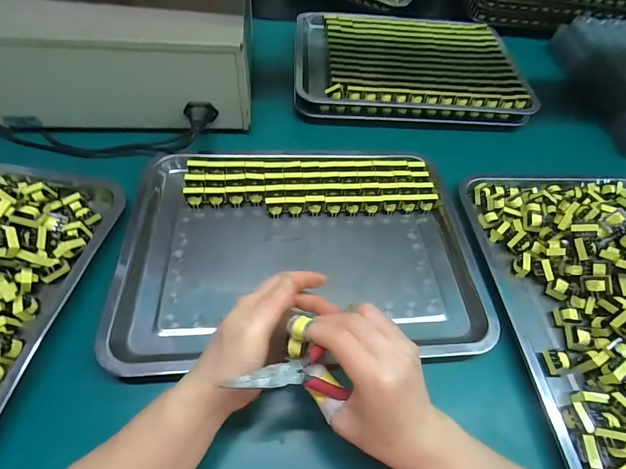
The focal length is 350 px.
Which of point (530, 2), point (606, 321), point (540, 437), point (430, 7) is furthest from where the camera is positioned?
point (430, 7)

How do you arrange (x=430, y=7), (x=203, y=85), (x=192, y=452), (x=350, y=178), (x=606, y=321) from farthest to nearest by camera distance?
(x=430, y=7) → (x=203, y=85) → (x=350, y=178) → (x=606, y=321) → (x=192, y=452)

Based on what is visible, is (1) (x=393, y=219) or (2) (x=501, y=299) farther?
(1) (x=393, y=219)

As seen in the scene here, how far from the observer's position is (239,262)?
413mm

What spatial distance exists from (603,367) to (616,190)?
0.260 metres

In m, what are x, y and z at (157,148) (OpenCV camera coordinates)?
(-0.220, -0.122, 0.501)

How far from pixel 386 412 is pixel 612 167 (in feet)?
2.028

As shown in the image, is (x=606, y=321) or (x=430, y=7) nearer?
(x=606, y=321)

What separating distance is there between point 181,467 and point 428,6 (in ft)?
3.520

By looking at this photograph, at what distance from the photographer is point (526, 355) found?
34.4cm

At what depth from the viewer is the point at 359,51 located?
1.983 feet

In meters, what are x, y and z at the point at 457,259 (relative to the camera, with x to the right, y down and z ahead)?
(0.172, 0.030, 0.416)

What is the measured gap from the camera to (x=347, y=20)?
2.153 feet

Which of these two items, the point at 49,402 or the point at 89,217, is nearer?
the point at 49,402

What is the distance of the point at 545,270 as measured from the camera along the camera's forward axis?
40.3cm

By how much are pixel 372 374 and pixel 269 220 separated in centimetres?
26.6

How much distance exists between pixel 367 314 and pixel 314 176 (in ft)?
0.826

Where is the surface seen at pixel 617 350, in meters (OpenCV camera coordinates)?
(0.299, 0.115, 0.341)

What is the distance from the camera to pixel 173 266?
0.397 m

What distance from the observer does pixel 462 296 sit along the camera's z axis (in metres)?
0.391

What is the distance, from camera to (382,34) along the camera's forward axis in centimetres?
63.7

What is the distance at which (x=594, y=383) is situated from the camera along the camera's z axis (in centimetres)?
33.8

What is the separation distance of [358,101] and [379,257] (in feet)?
0.884
